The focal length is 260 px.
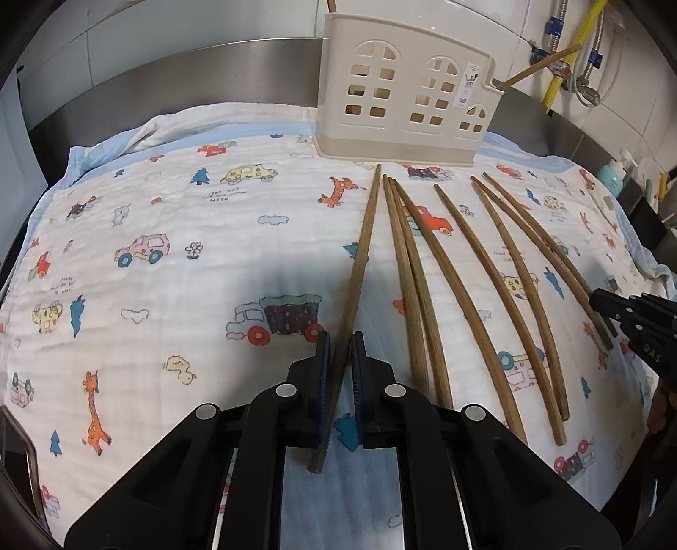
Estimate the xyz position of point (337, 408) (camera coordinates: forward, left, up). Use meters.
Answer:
(0.110, 0.002, -0.063)

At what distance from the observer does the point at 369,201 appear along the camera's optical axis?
7.69 inches

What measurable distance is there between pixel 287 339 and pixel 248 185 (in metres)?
0.14

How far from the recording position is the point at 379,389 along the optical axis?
82mm

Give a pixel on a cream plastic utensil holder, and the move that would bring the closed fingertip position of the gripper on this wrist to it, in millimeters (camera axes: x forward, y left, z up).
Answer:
(405, 97), offset (58, -58, 191)

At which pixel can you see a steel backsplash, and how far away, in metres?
[169,85], 0.205 metres

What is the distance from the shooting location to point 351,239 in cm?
17.2

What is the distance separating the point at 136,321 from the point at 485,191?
0.32 metres

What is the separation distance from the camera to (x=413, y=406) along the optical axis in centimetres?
6.9

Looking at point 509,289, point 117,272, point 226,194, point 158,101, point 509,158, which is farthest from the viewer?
point 509,158

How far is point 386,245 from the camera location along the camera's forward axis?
17.3cm

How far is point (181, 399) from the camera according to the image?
0.10m

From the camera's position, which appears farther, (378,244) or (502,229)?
(502,229)

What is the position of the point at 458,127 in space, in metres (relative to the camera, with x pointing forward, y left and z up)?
(0.222, -0.123, 0.153)

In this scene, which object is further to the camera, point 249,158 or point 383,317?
point 249,158

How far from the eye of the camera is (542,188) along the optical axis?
0.28 m

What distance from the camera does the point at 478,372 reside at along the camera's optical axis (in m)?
0.12

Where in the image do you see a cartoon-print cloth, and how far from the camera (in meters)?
(169, 296), 0.131 meters

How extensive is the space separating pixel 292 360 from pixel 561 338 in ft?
0.63

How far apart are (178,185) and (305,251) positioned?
14.2 centimetres
